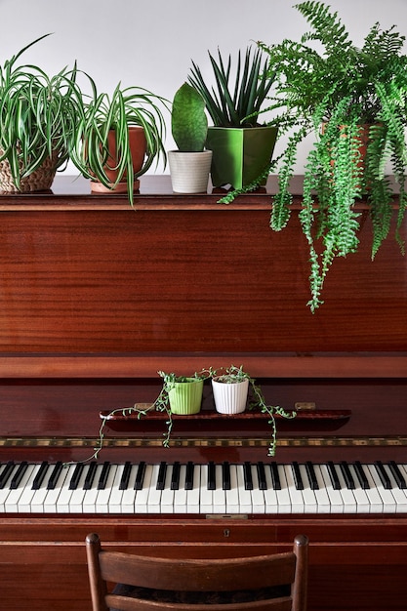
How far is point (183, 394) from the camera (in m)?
1.976
